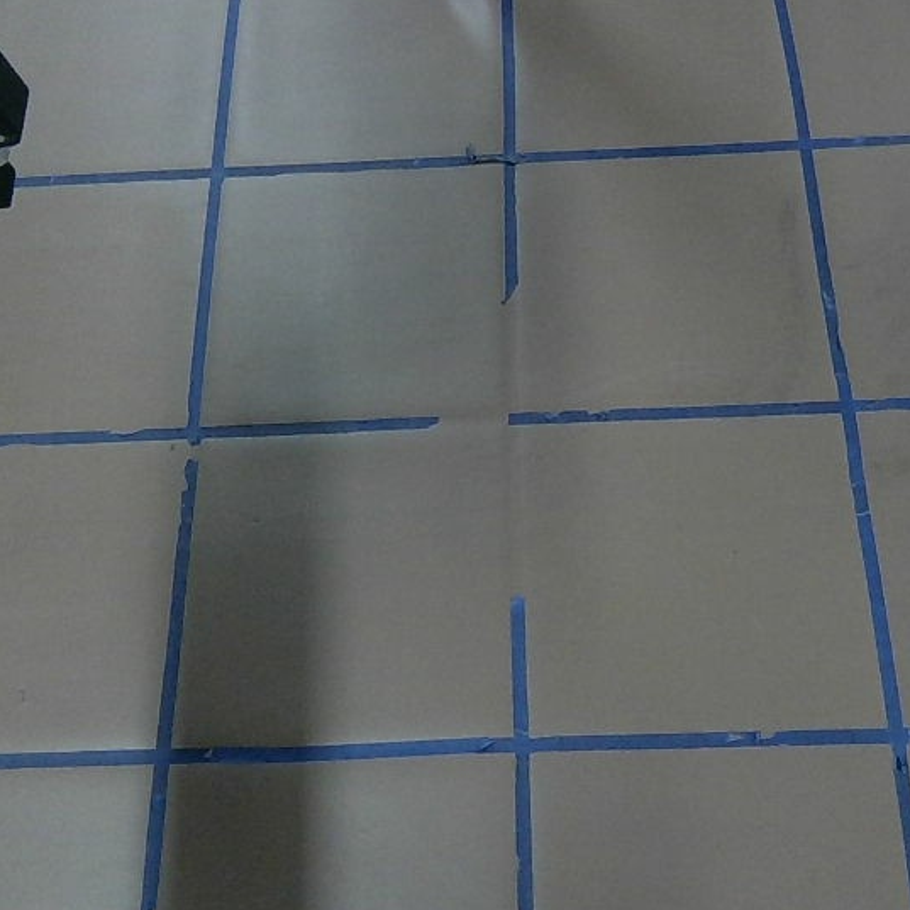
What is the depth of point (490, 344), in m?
0.91
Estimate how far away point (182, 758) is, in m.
0.80
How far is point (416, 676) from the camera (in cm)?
80.6
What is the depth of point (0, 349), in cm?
93.8
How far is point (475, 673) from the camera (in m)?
0.81
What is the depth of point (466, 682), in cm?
80.3
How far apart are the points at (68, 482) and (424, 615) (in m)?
0.29
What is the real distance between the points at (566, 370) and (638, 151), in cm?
21.2
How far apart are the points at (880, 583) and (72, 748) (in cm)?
56.3
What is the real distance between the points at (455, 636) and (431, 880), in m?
0.16
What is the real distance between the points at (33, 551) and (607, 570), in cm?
41.7
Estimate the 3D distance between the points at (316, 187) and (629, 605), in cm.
43.5
